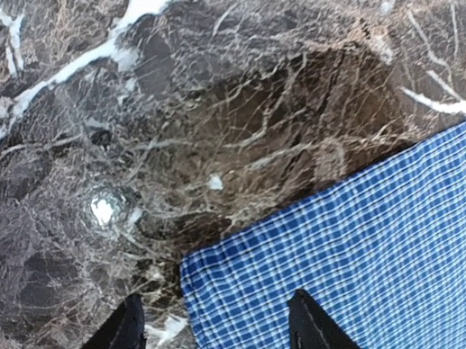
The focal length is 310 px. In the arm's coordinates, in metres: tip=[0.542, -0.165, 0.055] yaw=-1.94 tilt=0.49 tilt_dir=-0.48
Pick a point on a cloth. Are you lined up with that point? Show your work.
Cloth: at (397, 249)
Going straight down, the gripper lands at: (212, 275)
Offset right in the image ~ 0.093 m
Offset up in the image ~ 0.002 m
Image right, in the arm's axes = (cos(yaw), sin(yaw)) = (cos(-1.94), sin(-1.94)) = (-0.361, -0.933)
Image up, in the arm's axes = (-sin(yaw), cos(yaw)) = (0.933, -0.361)
Move = offset right * image right + offset up * image up = 0.093 * (-0.361, -0.933) + 0.002 * (0.933, -0.361) = (-0.032, -0.087) m
Target = tip + move = (0.542, -0.165) + (-0.032, -0.087) = (0.510, -0.252) m
Length of the move = sqrt((-0.032)**2 + (-0.087)**2) = 0.093 m
Lined up (within 0.02 m)? 0.093 >= 0.02, so no
